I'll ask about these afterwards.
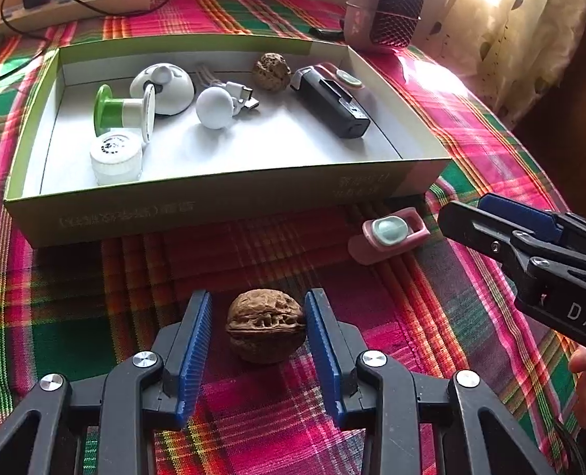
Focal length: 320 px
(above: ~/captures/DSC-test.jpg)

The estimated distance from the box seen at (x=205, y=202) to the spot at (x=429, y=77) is 15.1 inches.
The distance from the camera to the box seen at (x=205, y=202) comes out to 5.1 inches.
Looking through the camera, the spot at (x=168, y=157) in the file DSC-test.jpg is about 6.4 inches away.
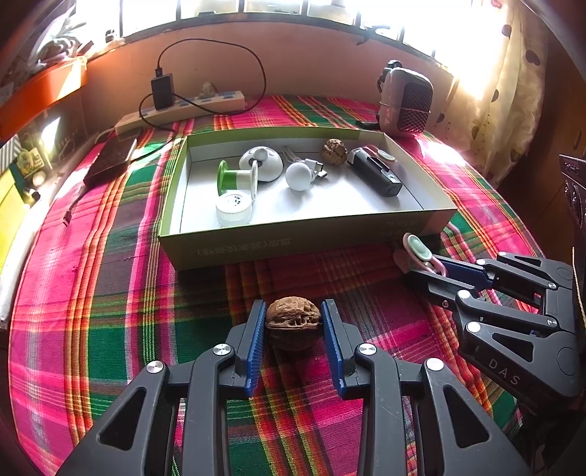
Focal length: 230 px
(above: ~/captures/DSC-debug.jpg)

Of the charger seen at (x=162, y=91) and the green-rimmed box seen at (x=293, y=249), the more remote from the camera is the charger.
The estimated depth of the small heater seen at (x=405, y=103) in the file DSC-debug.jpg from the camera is 11.0 inches.
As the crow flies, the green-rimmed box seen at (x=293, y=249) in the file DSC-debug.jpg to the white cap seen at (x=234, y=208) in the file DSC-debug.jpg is 2.0 inches.
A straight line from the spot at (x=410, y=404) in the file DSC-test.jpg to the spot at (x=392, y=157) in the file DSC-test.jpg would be 7.4 inches long.
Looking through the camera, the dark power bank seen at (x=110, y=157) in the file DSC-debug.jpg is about 8.5 inches away.
